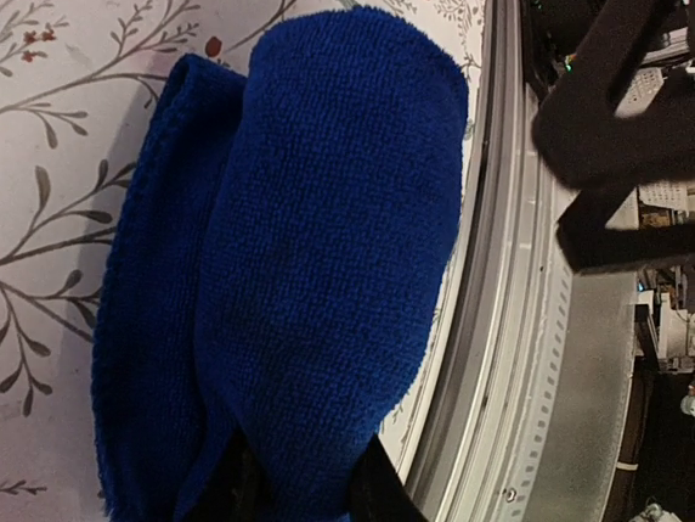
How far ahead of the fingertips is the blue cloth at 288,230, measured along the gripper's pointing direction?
0.006 m
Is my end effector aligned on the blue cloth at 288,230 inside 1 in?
no
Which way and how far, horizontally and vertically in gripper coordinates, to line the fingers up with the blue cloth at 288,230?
left by 0.003 m; up by 0.053 m
